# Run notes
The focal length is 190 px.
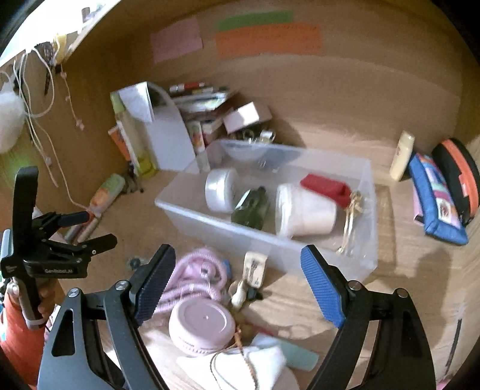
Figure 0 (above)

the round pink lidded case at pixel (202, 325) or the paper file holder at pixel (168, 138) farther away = paper file holder
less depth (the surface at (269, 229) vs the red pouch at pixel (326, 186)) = red pouch at pixel (326, 186)
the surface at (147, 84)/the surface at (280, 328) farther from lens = surface at (147, 84)
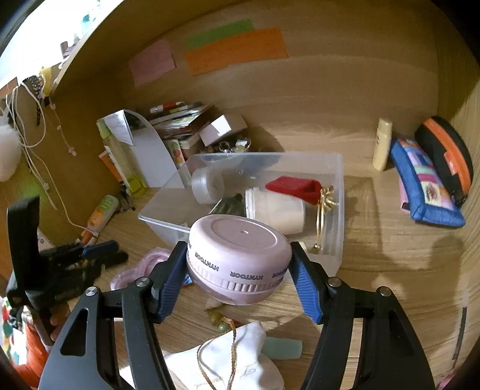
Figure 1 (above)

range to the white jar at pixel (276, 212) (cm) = 20.4
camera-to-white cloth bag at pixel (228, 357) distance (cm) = 10.8
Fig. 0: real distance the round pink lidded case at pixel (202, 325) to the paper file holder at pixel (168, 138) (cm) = 33.6
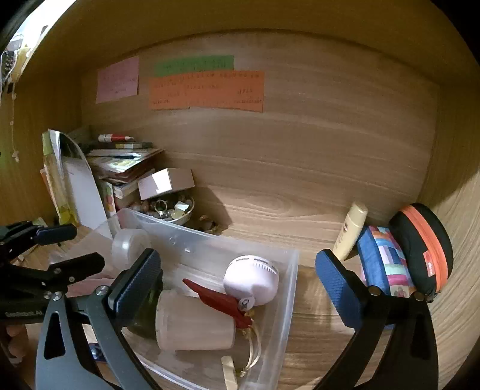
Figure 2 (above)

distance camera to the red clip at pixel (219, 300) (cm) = 14.5
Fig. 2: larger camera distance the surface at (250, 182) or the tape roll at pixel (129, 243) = surface at (250, 182)
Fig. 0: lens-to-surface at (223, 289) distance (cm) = 19.3
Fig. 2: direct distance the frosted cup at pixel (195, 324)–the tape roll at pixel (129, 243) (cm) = 13.2
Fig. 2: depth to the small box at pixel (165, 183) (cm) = 26.5
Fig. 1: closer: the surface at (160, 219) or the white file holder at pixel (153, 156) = surface at (160, 219)
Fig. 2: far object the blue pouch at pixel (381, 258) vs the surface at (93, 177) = surface at (93, 177)
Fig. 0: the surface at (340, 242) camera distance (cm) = 21.5
